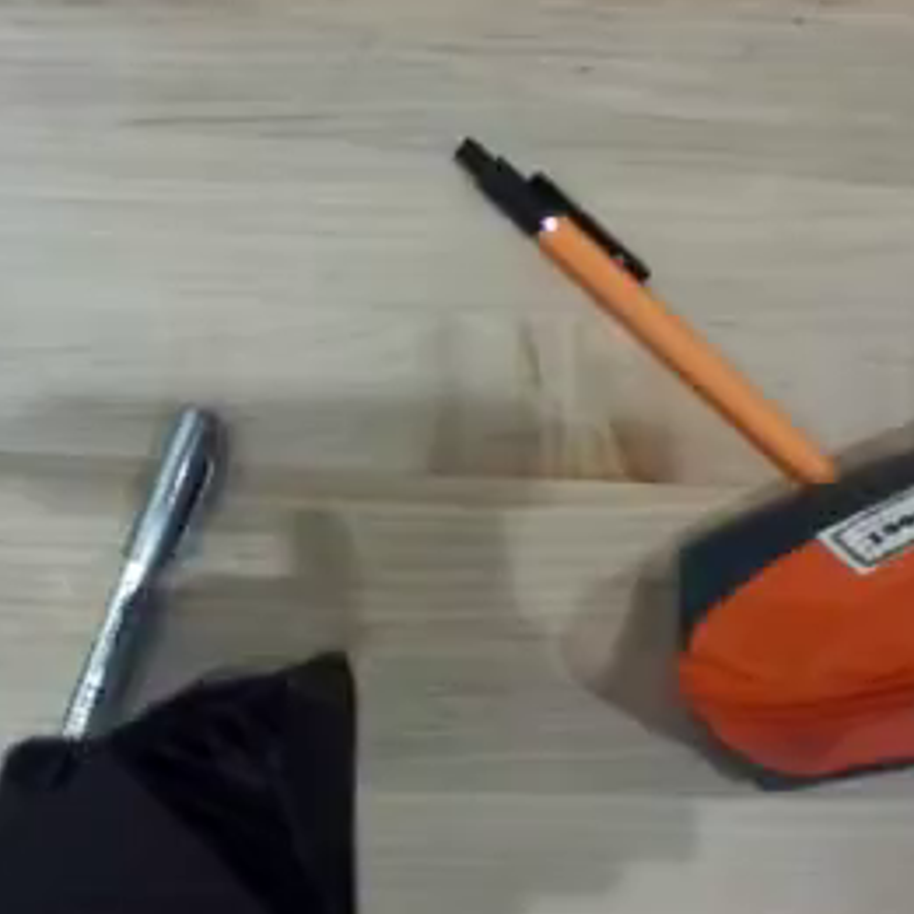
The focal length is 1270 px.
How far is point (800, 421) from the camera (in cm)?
37.5
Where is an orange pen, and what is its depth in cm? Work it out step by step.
Pixel: (537, 208)
Edge pixels: (468, 141), (828, 479)
Size in pixels = √((828 − 468)² + (479 − 141)²) = 494 px
Real size ≈ 14.2 cm
Depth = focal length × real size ÷ size in pixels = 1270 × 14.2 ÷ 494 = 36.5 cm
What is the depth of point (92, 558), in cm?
35.2
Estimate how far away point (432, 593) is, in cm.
36.4
